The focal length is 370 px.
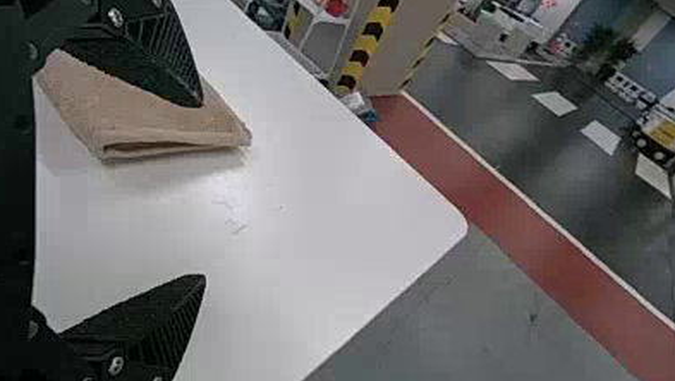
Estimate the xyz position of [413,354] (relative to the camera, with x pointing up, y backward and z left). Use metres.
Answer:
(-0.596, -1.345, -0.275)

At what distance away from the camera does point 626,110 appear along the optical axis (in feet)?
30.641

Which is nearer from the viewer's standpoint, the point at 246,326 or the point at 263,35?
the point at 246,326

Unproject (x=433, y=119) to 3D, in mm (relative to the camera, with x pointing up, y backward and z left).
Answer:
(613, -3184, -830)

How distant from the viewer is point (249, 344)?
279 millimetres

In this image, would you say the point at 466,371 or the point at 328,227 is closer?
the point at 328,227

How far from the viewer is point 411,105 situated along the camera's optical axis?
10.410 feet

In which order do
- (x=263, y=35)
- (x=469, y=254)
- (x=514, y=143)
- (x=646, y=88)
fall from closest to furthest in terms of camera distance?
(x=263, y=35) → (x=469, y=254) → (x=514, y=143) → (x=646, y=88)

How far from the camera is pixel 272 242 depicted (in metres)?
0.358

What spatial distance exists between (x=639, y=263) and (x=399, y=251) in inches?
137.35

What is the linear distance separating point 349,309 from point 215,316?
11.8 cm

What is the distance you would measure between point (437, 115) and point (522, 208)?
110.3cm

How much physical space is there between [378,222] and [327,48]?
90.90 inches

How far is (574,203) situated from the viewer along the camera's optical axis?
127.68 inches

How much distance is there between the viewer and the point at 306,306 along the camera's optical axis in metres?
0.324

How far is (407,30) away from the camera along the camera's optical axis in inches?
99.80

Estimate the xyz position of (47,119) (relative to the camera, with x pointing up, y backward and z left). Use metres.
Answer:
(0.066, -0.348, 0.267)

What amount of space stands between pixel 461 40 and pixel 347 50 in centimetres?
475.9

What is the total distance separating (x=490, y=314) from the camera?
1685 mm

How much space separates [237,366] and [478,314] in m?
1.613

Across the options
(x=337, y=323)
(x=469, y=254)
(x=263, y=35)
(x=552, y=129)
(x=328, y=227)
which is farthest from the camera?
(x=552, y=129)

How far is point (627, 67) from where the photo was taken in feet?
32.511

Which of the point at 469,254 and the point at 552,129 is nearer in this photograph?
the point at 469,254
